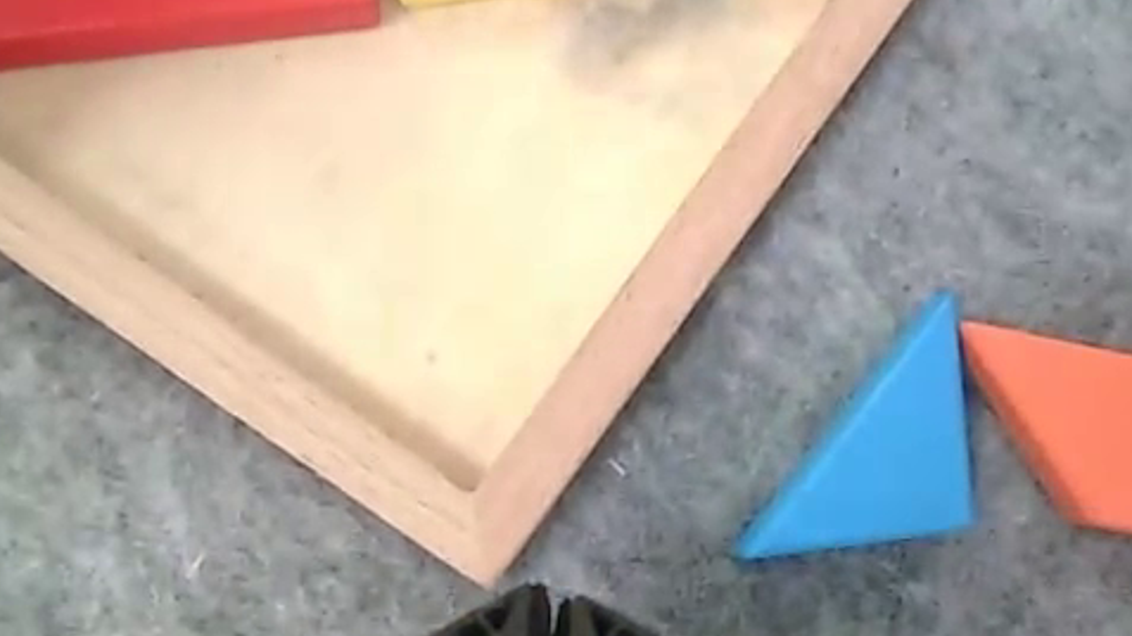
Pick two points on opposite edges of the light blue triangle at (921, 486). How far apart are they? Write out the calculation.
True size ≈ 2.5 cm
Opposite edges: (834, 417), (970, 525)
Size in the image = sqrt((970 - 834)^2 + (525 - 417)^2) = 174 px
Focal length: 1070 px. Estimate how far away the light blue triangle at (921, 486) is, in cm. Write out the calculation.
Depth = focal length * true size / size in the image = 1070 * 2.5 / 174 = 15.4 cm
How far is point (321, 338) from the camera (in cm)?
15.7
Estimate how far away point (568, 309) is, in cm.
15.9
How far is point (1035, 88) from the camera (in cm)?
16.9
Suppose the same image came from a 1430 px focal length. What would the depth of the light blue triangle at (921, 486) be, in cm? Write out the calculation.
Depth = focal length * true size / size in the image = 1430 * 2.5 / 174 = 20.5 cm
